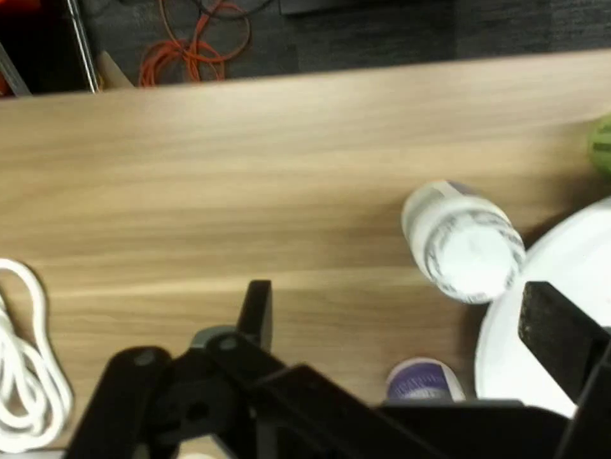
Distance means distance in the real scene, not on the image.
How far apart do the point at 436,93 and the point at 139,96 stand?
172 mm

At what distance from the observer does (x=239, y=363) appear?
10.7 cm

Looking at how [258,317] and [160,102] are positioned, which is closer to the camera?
[258,317]

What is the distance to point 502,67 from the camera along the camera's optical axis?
25.3cm

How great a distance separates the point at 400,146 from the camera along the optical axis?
268 mm

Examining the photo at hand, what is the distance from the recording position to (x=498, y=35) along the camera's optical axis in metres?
1.225

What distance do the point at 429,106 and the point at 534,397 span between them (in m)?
0.195

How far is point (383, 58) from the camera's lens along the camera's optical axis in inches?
50.04

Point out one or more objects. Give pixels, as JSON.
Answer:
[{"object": "white cord", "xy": [3, 357]}]

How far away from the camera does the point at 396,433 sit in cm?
7.7

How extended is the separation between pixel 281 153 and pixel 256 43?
1.131 meters

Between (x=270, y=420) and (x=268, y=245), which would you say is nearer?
(x=270, y=420)

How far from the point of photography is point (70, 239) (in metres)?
0.302

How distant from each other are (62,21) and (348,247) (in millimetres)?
1294

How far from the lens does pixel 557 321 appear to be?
13.5 cm

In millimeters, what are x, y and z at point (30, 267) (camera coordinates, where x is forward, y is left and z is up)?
(310, 182, -25)

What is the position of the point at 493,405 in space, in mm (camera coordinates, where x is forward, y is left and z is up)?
(96, -39, -36)

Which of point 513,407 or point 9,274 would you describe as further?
point 9,274
